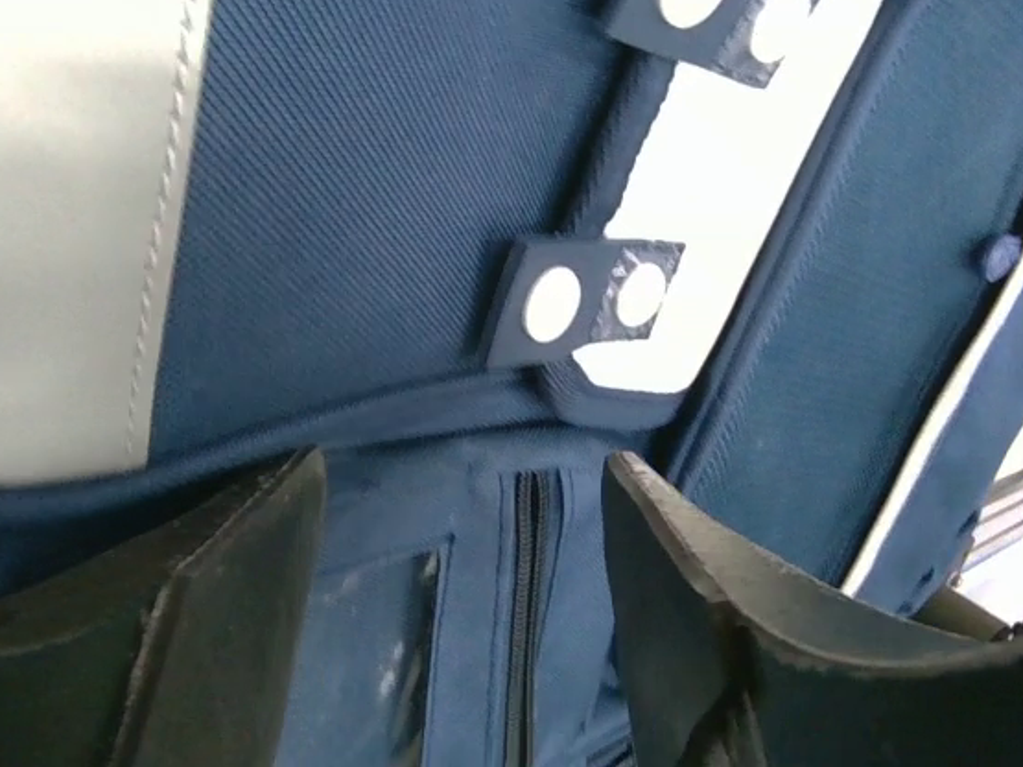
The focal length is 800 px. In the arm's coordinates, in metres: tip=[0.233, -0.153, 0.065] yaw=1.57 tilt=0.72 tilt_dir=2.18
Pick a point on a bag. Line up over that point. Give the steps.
Bag: at (465, 185)
Where the gripper would land: (445, 449)
Error right in the picture ≈ -0.001 m
Error up in the picture ≈ 0.054 m
Picture right, in the arm's axes = (cos(yaw), sin(yaw)) = (cos(1.57), sin(1.57)) = (0.001, 1.000)
Picture up, in the arm's axes = (-sin(yaw), cos(yaw)) = (-1.000, 0.001)
Move = error right × picture right + error up × picture up = -0.001 × (0.001, 1.000) + 0.054 × (-1.000, 0.001) = (-0.054, -0.001) m
Target = tip + move = (0.233, -0.153) + (-0.054, -0.001) = (0.179, -0.154) m
Distance to move = √((-0.054)² + (-0.001)²) = 0.054 m
Lined up already (within 0.02 m)? 0.054 ≥ 0.02, so no
